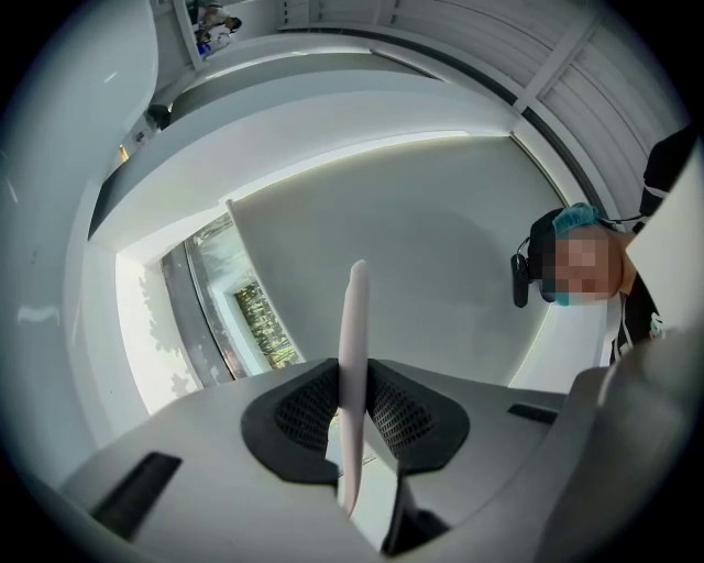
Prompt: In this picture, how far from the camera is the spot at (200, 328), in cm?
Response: approximately 37.2 centimetres

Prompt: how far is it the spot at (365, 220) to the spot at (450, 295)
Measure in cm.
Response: approximately 25.9 centimetres

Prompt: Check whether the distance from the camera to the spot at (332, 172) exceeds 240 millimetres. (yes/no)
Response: yes

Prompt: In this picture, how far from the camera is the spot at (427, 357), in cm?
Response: approximately 30.8 centimetres

